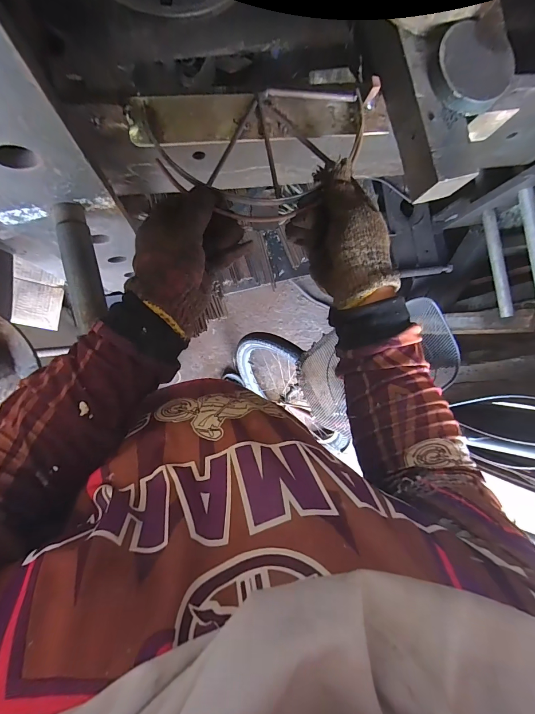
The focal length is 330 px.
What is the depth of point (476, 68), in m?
0.321
